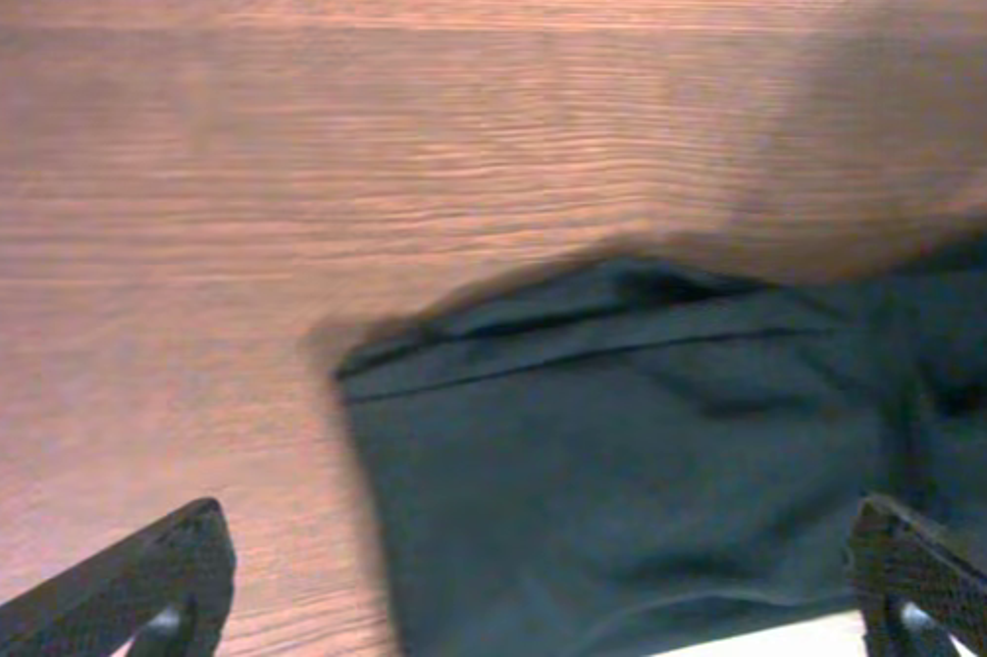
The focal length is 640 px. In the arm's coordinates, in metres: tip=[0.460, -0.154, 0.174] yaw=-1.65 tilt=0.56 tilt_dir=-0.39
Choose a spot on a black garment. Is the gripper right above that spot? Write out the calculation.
Black garment: at (632, 430)
Going straight down, the gripper lands at: (465, 417)
Error right in the image ≈ 0.073 m
Error up in the image ≈ -0.006 m
Image right, in the arm's axes = (cos(yaw), sin(yaw)) = (cos(-1.65), sin(-1.65)) = (-0.079, -0.997)
Image up, in the arm's axes = (-sin(yaw), cos(yaw)) = (0.997, -0.079)
Move = error right × image right + error up × image up = 0.073 × (-0.079, -0.997) + (-0.006) × (0.997, -0.079) = (-0.012, -0.072) m
Goal = tip + move = (0.460, -0.154) + (-0.012, -0.072) = (0.448, -0.226) m
Distance to move = √((-0.012)² + (-0.072)²) = 0.073 m
Lined up (within 0.02 m)? 0.073 ≥ 0.02, so no
